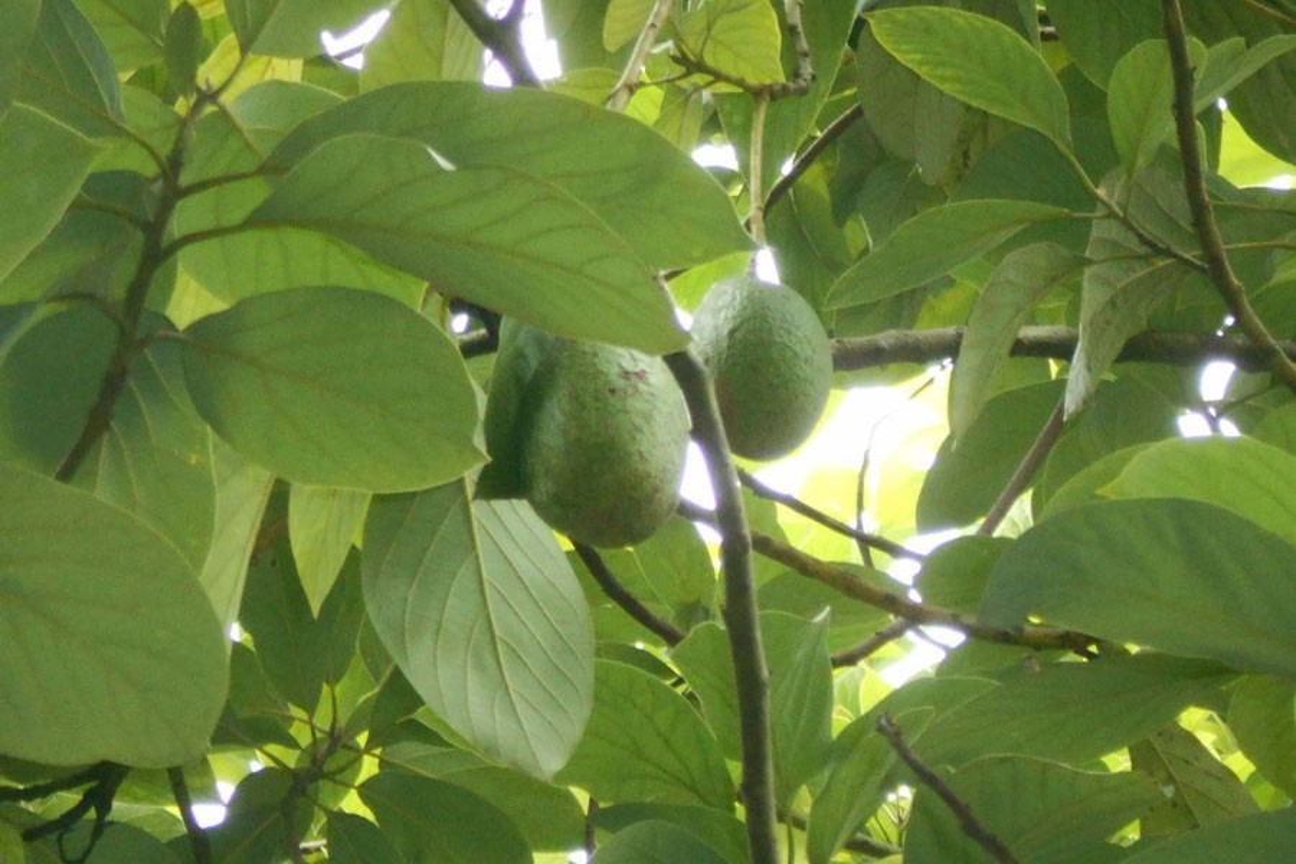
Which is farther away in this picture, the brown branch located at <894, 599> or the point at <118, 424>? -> the brown branch located at <894, 599>
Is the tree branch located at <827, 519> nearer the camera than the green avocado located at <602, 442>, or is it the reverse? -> the green avocado
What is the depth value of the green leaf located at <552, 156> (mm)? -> 850mm
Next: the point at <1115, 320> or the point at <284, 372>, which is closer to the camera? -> the point at <284, 372>
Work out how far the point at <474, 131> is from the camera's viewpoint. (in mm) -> 858mm
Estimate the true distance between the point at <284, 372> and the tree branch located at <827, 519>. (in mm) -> 506mm
